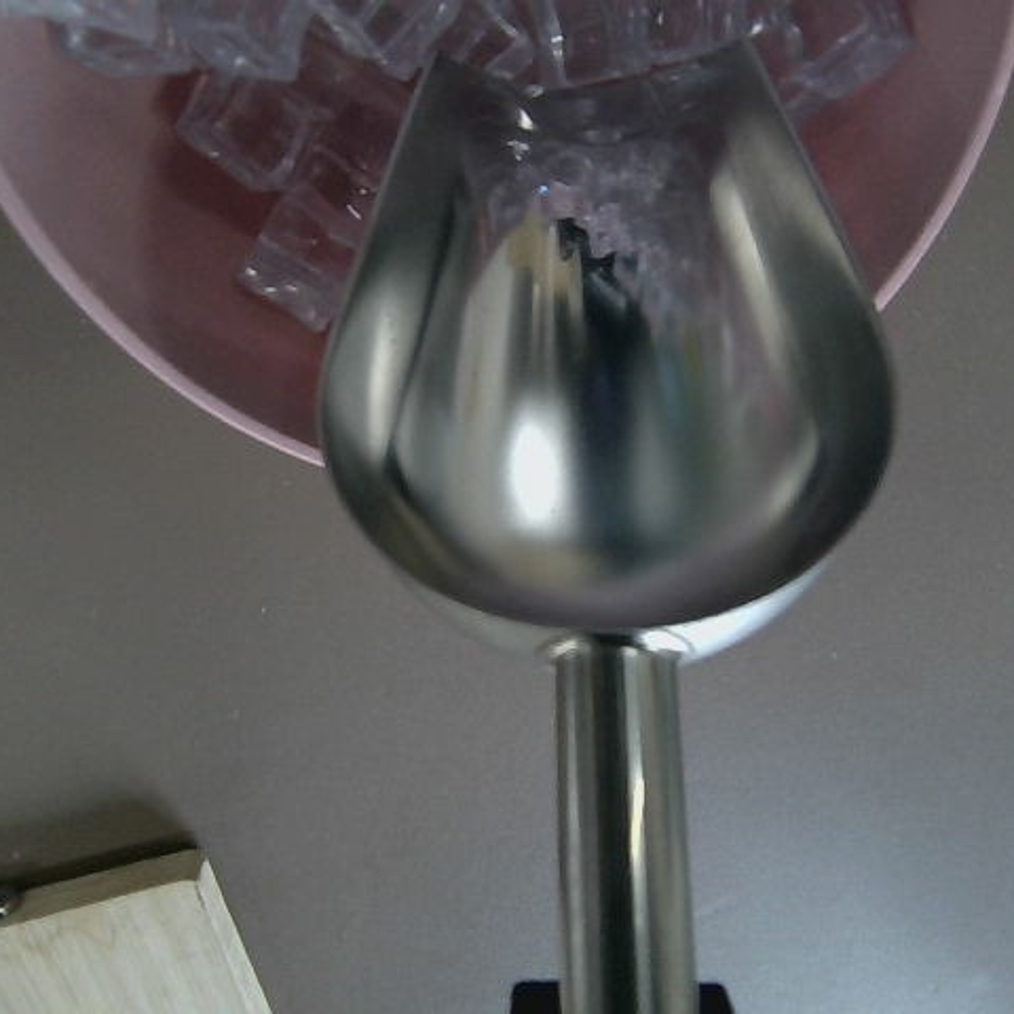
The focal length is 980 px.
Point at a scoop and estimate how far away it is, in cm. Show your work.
Position in the image: (605, 389)
Edge pixels: (321, 415), (807, 580)
Apparent size = √((807 - 321)² + (580 - 415)²) = 513 px
Actual size ≈ 7.0 cm
Depth = focal length × actual size / apparent size = 980 × 7.0 / 513 = 13.4 cm
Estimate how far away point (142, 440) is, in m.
0.281
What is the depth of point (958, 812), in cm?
38.7
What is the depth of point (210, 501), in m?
0.291
